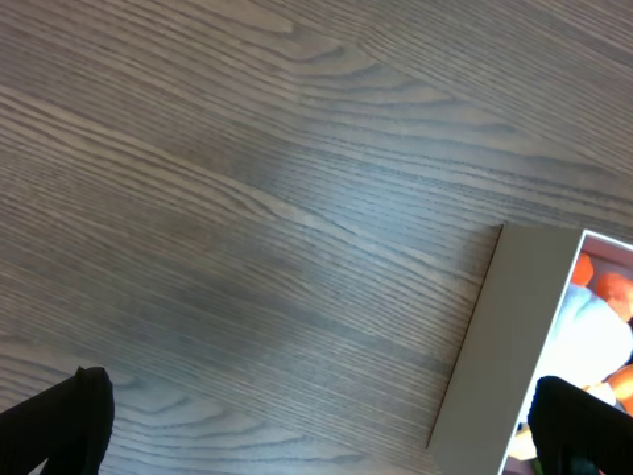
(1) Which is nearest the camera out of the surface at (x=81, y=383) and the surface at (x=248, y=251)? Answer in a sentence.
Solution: Looking at the surface at (x=81, y=383) and the surface at (x=248, y=251), what sits nearer the lens is the surface at (x=81, y=383).
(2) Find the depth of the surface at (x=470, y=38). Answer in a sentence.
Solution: The surface at (x=470, y=38) lies at roughly 325 mm from the camera.
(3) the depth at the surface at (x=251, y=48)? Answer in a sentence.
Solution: The distance between the lens and the surface at (x=251, y=48) is 311 mm.
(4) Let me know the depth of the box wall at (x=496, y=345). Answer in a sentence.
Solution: The z-distance from the camera to the box wall at (x=496, y=345) is 289 mm.
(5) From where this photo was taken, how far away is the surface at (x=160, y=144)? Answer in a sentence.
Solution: The camera sees the surface at (x=160, y=144) at a depth of 309 mm.
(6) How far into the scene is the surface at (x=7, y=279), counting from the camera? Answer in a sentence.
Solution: The distance between the camera and the surface at (x=7, y=279) comes out to 305 mm.
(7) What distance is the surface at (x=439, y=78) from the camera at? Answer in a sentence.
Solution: The surface at (x=439, y=78) sits 325 mm from the camera.
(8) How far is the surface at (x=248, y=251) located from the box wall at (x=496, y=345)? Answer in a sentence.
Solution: The vector from the surface at (x=248, y=251) to the box wall at (x=496, y=345) has a length of 187 mm.
